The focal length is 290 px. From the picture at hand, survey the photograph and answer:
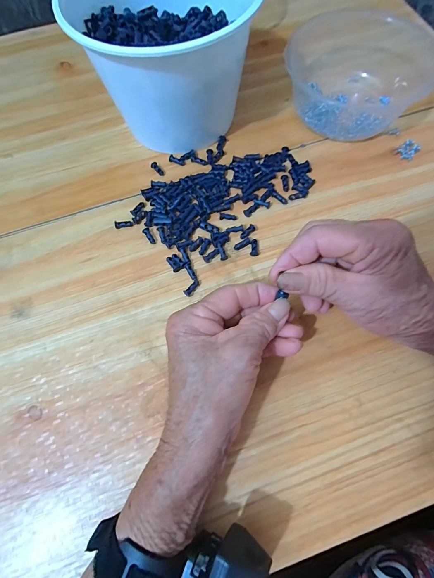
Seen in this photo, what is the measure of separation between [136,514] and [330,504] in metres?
0.136

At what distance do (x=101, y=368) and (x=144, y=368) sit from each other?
35mm

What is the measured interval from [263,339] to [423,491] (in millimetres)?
164

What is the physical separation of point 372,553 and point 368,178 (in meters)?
0.361

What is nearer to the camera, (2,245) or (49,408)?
(49,408)

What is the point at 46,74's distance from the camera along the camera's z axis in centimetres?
36.7

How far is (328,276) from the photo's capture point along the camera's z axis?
0.197m

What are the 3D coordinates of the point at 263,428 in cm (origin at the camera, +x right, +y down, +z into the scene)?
(3.6, 10.8, 22.6)

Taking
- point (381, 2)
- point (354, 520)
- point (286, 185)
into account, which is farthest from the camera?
point (381, 2)

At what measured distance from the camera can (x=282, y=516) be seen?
0.206 meters

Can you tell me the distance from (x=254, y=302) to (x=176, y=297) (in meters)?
0.079

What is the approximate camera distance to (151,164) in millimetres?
309

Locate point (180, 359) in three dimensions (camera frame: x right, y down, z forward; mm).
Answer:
(-23, 44, 183)

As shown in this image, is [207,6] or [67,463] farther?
[207,6]

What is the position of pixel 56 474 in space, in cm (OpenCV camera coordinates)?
(-12.6, 14.6, 23.1)

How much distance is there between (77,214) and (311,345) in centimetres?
25.5

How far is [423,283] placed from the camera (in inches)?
7.17

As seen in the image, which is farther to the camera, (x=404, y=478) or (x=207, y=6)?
(x=207, y=6)

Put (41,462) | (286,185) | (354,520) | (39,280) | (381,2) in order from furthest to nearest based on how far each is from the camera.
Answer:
1. (381,2)
2. (286,185)
3. (39,280)
4. (41,462)
5. (354,520)

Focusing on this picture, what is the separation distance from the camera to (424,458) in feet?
0.711

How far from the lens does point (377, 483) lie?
21.1cm

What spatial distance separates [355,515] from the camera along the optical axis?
20.6 cm

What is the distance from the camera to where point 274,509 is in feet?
0.682
